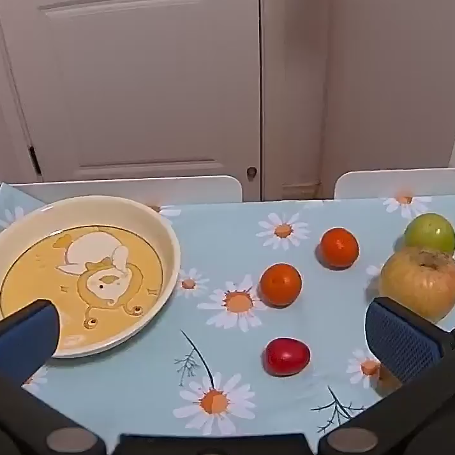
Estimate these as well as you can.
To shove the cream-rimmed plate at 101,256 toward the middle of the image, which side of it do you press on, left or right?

left

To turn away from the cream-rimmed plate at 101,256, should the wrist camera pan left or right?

right

